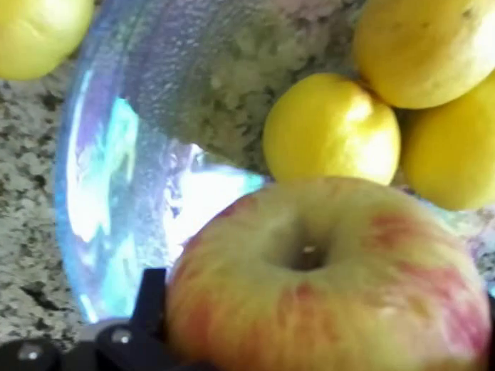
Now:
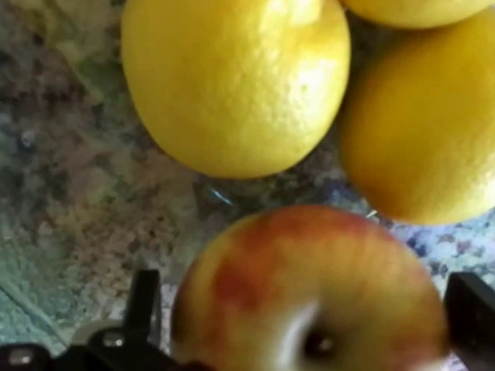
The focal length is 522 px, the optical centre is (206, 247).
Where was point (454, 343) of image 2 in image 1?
moved
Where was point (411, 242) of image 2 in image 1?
[478, 210]
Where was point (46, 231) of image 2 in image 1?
hidden
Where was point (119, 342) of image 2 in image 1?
on the gripper
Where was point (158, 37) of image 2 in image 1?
[282, 161]
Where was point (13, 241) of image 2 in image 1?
hidden
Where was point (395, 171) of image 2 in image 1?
[440, 186]
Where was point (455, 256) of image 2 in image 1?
out of view
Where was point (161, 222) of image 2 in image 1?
hidden
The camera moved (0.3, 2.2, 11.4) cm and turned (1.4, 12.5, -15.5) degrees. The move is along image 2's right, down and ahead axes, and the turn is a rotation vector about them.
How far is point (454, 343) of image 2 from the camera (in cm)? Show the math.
In image 1: it moved, so can't triangulate
Estimated depth ≈ 15.2 cm
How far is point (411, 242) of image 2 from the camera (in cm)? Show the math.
In image 1: (478, 210)
Lens distortion: small
With the camera's turn undone = (478, 210) rotated by (-1.4, -12.5, 15.5) degrees = (346, 279)
Parallax in x = 346 - 411 = -65 px
Pixels from centre = 346 - 206 = 140 px
Depth = (focal length * move right - pixels from centre * move ahead) / parallax = (522 * 0.3 - 140 * 11.4) / (-65) = (156.6 - 1596) / (-65) = -1439.4 / (-65) = 22.1 cm
